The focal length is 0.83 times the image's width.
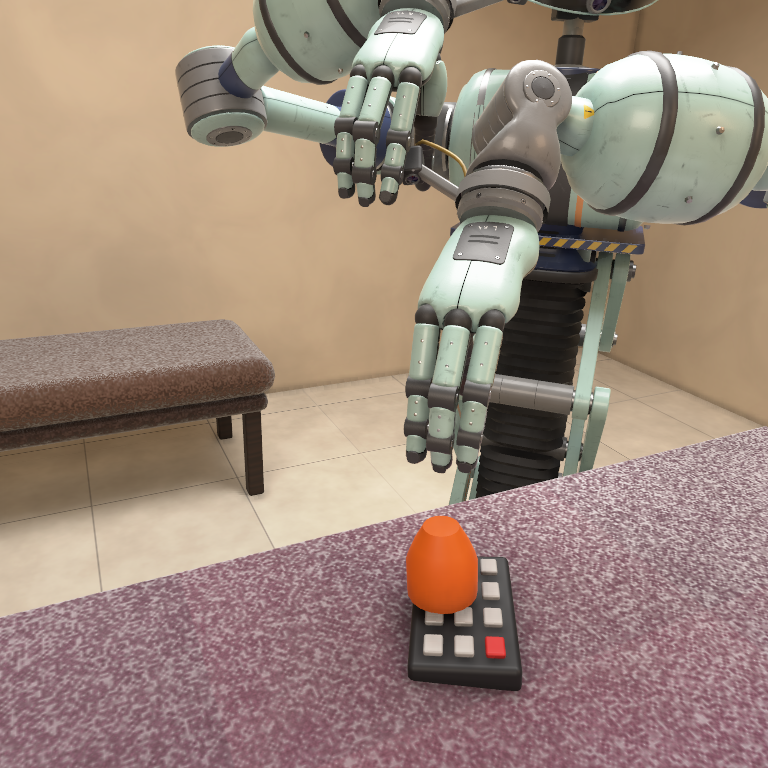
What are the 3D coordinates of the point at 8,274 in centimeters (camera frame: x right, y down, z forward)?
(-129.6, -37.8, 222.5)

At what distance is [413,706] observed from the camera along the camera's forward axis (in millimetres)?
434

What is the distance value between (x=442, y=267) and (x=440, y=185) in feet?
0.333

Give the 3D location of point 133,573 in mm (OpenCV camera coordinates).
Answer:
(-658, 498, 1693)

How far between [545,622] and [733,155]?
37.4 cm

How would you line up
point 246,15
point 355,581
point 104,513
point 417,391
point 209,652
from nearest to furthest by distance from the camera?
point 417,391 < point 209,652 < point 355,581 < point 104,513 < point 246,15

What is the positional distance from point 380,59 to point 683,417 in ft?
8.601

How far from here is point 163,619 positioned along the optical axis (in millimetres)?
500

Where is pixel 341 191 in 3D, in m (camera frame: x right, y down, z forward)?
(-0.032, -0.147, 0.492)

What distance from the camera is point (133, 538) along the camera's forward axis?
1832 millimetres

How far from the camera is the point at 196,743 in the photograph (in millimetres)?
403

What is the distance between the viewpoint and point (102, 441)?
7.744ft

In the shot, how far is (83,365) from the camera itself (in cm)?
180.3

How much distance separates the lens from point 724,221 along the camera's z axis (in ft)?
8.917

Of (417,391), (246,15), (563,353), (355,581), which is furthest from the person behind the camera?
(246,15)

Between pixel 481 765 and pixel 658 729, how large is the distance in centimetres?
12.4

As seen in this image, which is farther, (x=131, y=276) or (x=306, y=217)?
(x=306, y=217)

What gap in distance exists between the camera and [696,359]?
2.934 m

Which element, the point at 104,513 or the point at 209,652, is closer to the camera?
the point at 209,652

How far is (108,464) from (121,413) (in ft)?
1.721

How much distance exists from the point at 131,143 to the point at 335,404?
124.5 centimetres

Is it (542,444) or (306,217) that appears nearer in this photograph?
(542,444)

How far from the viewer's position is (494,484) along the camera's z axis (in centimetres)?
118.6
